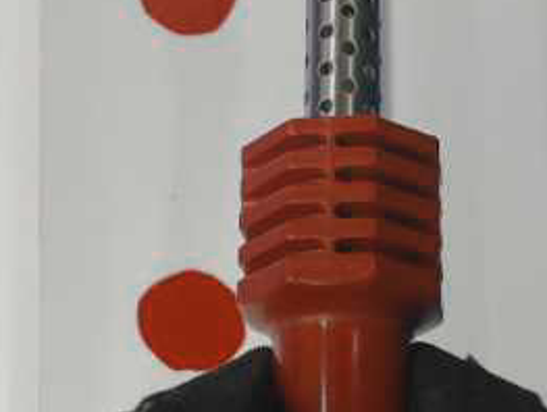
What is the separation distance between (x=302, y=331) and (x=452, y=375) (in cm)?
2.0

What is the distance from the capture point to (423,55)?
0.271 m

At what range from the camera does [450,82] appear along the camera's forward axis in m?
0.271

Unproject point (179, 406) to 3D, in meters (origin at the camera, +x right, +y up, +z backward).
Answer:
(-0.009, -0.019, -0.126)

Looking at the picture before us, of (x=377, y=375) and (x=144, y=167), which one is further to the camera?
(x=144, y=167)

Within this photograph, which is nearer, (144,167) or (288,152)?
(288,152)

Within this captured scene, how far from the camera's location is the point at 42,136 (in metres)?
0.263

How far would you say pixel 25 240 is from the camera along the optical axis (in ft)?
0.850

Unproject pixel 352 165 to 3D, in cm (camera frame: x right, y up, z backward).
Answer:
(0.9, 0.5, -15.2)

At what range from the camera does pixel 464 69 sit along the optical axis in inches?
10.68

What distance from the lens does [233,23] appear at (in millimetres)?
268

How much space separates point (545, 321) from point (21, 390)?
0.102 meters

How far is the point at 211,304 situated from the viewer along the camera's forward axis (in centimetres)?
25.8

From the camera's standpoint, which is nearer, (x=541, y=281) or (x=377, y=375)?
(x=377, y=375)

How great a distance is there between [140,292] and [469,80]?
0.077 meters

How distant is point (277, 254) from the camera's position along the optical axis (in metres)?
0.154

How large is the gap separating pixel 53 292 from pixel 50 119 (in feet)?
0.109

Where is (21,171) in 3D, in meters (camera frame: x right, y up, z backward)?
(-0.048, 0.006, -0.261)

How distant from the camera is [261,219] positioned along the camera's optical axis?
156 mm

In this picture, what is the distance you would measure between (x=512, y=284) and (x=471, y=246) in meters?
0.011

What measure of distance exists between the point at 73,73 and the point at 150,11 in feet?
0.063
